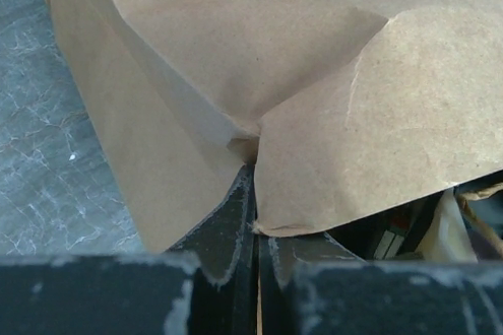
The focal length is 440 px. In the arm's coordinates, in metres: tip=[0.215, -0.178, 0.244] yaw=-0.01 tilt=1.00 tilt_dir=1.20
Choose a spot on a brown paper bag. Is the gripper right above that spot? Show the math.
Brown paper bag: pixel (294, 15)
Spot straight below the gripper: (258, 174)
Gap right in the picture ≈ 0.000 m
Gap up in the picture ≈ 0.049 m
Picture right, in the arm's axes = (cos(yaw), sin(yaw)) = (cos(-0.01), sin(-0.01)) = (1.000, -0.010)
Picture up, in the arm's axes = (-sin(yaw), cos(yaw)) = (0.010, 1.000)
Move = gap right × picture right + gap up × picture up = 0.000 × (1.000, -0.010) + 0.049 × (0.010, 1.000) = (0.000, 0.049) m
Goal = tip + move = (0.215, -0.178) + (0.000, 0.049) = (0.215, -0.129) m
Distance to move = √(0.000² + 0.049²) = 0.049 m
Lined up (within 0.02 m)? 0.049 ≥ 0.02, so no
